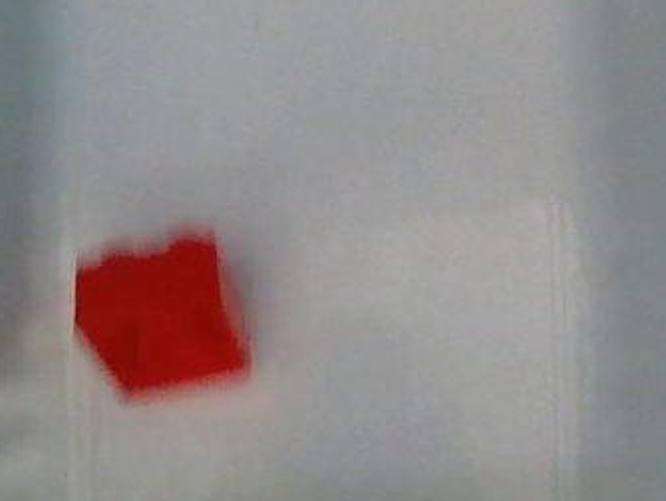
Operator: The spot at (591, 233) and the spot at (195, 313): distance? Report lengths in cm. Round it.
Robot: 10 centimetres.
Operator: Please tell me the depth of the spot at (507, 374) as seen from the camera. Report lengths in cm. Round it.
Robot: 19 centimetres.
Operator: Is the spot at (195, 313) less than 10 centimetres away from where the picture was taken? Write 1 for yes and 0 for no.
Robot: 0
